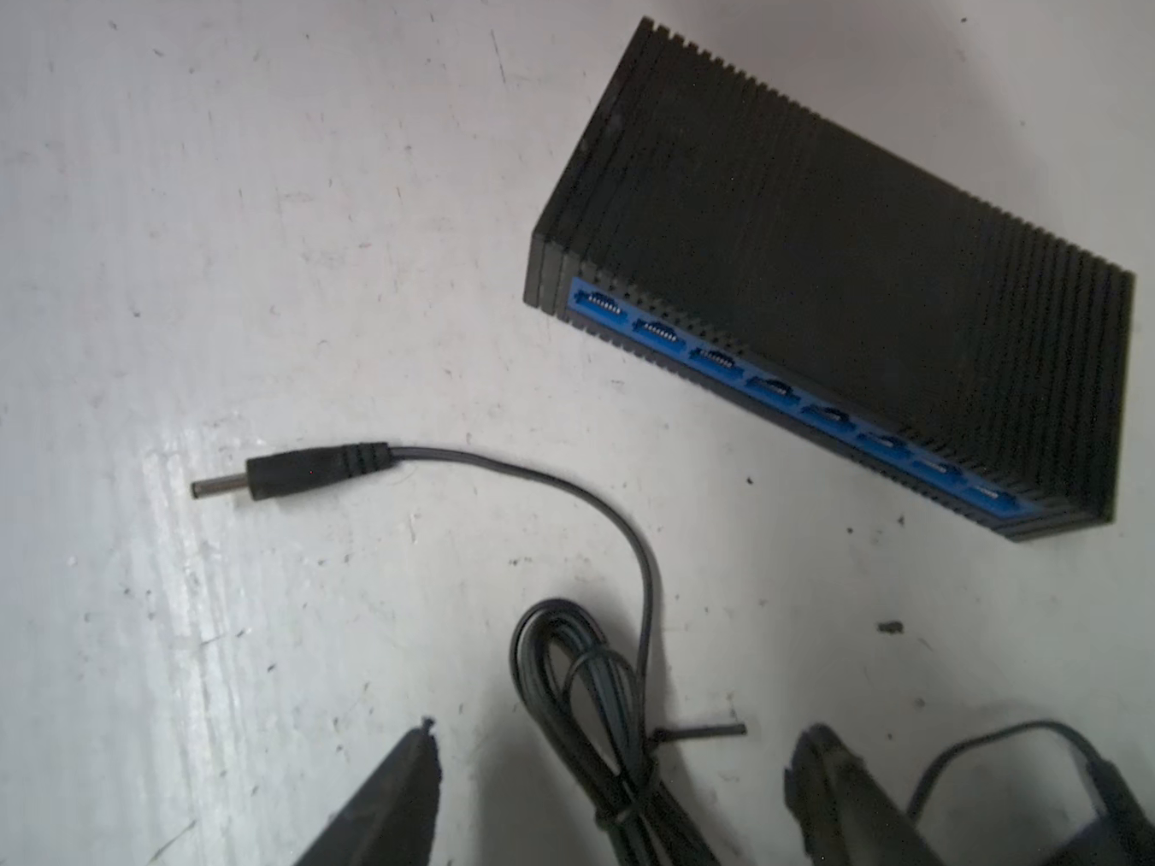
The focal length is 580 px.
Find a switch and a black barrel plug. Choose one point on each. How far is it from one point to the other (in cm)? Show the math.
Switch: pixel (853, 278), depth ≈ 13.2 cm
Black barrel plug: pixel (289, 474), depth ≈ 12.1 cm
Gap across the image ≈ 12.9 cm
Depth gap = 13.2 - 12.1 = 1.1 cm
Straight-line distance = √(gap across the image² + depth gap²) = √(12.9² + 1.1²) = 12.9 cm
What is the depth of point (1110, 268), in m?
0.146
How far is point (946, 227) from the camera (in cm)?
14.1
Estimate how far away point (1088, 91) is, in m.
0.207
